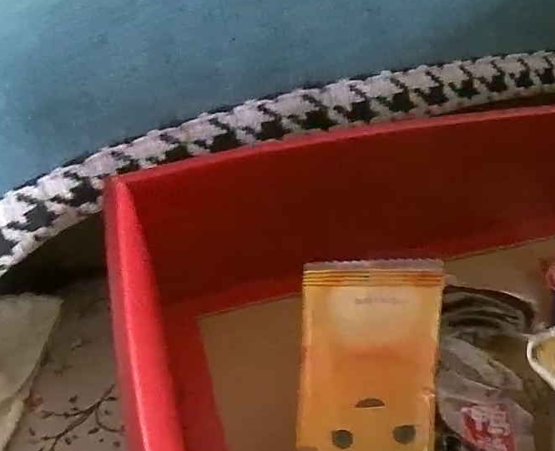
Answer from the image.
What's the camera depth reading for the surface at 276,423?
20.9 centimetres

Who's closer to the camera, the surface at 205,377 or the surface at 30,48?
the surface at 30,48

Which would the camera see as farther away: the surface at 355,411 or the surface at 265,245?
the surface at 265,245

